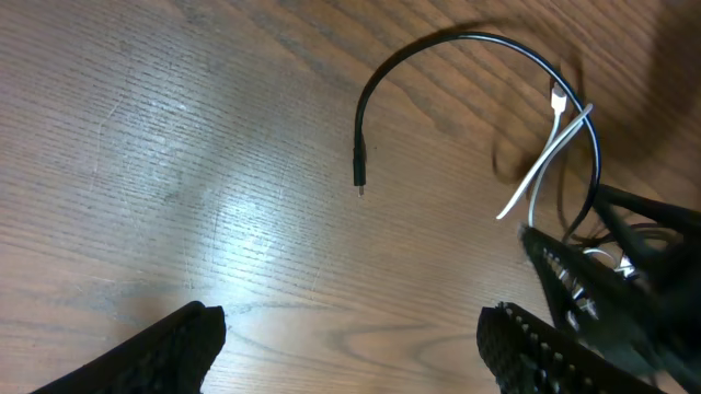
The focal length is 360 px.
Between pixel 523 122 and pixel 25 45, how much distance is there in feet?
0.970

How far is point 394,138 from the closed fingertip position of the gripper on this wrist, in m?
0.166

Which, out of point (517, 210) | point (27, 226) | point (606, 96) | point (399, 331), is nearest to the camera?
point (27, 226)

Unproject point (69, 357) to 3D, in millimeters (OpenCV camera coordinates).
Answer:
(-233, 131, 289)

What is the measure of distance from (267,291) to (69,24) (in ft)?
0.702

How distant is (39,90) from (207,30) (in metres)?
0.094

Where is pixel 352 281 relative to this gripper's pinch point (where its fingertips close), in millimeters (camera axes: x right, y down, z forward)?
(0, 39, 211)

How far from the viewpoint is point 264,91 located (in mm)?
208

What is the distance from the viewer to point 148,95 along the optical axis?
19.7 cm

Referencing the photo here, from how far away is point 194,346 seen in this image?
8.8 centimetres

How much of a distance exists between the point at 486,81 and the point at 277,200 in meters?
0.162

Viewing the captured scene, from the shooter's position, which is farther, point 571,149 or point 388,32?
point 571,149

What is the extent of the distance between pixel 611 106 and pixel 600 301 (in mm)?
152

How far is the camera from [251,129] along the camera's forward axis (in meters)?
0.219

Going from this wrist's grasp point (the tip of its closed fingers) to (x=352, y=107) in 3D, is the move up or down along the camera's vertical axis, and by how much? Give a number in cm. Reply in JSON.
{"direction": "up", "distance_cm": 9.0}

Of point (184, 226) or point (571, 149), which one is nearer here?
point (184, 226)

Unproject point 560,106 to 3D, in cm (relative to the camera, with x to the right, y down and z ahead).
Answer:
(14.8, -6.5, 25.3)

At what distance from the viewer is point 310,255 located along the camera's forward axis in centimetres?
28.1

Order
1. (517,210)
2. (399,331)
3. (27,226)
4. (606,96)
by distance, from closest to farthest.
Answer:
1. (27,226)
2. (606,96)
3. (517,210)
4. (399,331)

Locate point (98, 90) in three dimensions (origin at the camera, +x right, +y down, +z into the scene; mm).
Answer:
(-138, -58, 191)

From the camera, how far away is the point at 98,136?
0.667 feet

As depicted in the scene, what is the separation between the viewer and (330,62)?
0.207 m

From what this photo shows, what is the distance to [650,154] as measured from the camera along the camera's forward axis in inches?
11.62

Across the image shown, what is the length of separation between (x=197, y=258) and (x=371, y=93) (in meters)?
0.173

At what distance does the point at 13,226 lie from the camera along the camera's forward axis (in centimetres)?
22.1

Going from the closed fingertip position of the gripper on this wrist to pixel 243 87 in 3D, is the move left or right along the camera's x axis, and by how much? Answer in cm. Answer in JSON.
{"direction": "left", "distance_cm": 6.2}

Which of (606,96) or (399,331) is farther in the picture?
(399,331)
